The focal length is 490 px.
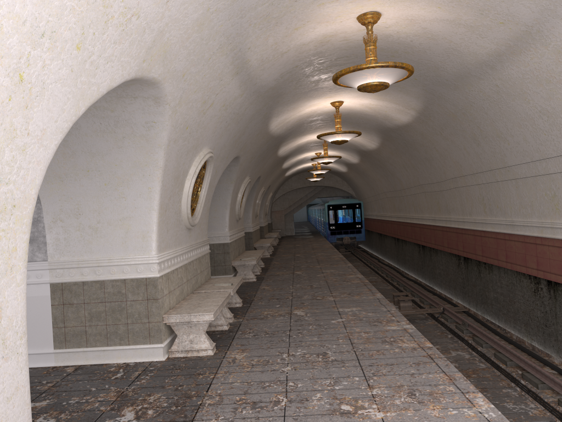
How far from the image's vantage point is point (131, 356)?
5690mm

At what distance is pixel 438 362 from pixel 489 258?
5816 millimetres

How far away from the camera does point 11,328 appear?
2.79m

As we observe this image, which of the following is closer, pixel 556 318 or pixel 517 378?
pixel 517 378

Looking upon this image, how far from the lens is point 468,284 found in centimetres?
1176

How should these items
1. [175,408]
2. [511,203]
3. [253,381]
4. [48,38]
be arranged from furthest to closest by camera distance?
1. [511,203]
2. [253,381]
3. [175,408]
4. [48,38]

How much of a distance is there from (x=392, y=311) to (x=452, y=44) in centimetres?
396

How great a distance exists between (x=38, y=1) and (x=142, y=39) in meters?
1.21

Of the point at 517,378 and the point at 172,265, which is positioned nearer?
the point at 172,265

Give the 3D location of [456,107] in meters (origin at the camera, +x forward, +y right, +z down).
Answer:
(8.75, 3.15, -1.85)

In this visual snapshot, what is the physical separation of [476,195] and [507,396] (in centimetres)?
476

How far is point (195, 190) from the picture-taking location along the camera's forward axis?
288 inches

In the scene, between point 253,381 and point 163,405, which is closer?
point 163,405

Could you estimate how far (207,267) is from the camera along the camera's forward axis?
8.74 metres

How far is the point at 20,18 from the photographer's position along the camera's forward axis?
2.34 meters

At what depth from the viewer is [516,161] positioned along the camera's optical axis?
8.15 metres

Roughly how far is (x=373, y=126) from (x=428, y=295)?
186 inches

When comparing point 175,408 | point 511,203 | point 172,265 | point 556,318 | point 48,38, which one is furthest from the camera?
point 511,203

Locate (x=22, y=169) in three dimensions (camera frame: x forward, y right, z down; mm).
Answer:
(2789, -1483, -237)

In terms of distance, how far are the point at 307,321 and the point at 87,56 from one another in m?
5.13

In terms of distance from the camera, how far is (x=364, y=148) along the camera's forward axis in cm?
1700

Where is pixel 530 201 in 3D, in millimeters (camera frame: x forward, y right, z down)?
(8081, 4151, -159)

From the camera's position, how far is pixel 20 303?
9.46 feet
